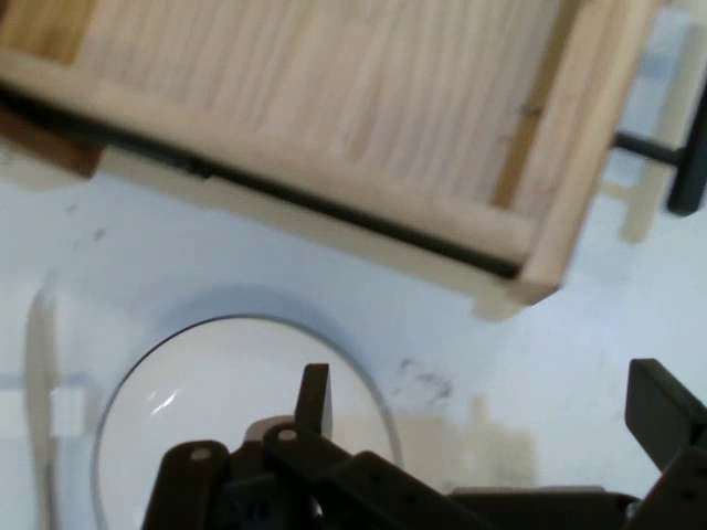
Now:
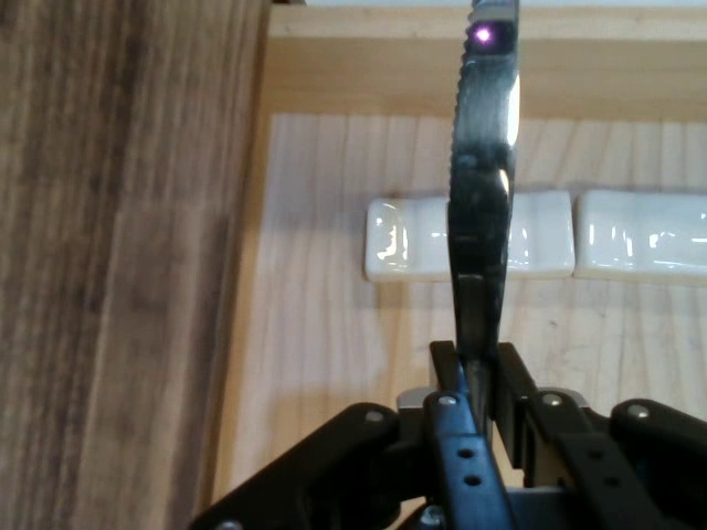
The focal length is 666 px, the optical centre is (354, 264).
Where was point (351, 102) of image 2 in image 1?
out of view
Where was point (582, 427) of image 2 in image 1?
on the gripper
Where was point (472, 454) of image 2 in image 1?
on the gripper
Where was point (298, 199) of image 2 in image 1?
out of view
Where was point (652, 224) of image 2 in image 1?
out of view
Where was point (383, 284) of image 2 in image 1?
out of view
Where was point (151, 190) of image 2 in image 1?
out of view
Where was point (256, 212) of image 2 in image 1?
out of view
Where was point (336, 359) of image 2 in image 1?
out of view
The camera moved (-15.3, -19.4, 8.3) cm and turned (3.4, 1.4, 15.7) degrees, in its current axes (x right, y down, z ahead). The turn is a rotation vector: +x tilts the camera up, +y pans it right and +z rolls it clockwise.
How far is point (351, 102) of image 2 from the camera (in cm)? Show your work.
Same point in image 1: out of view, so can't triangulate
Depth by eye: about 40.0 cm
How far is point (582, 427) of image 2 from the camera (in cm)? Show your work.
Same point in image 1: it moves with the camera, so can't triangulate
Depth by eye: about 12.5 cm
